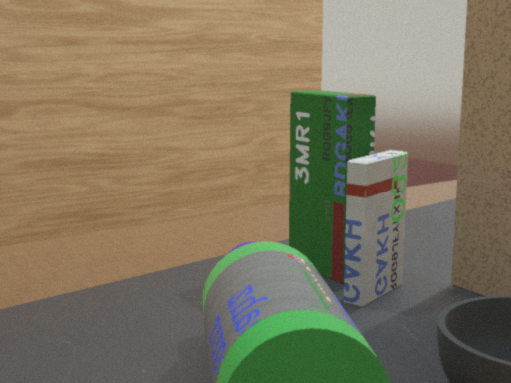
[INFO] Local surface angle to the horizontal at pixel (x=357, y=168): 89 degrees
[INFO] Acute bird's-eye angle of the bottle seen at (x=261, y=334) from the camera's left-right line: 83 degrees
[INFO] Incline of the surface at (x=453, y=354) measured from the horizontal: 88 degrees
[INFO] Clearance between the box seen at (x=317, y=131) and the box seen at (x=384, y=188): 0.9 cm
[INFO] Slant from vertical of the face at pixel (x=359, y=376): 0 degrees
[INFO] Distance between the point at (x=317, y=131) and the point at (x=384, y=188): 5.9 cm
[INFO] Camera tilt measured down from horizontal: 11 degrees
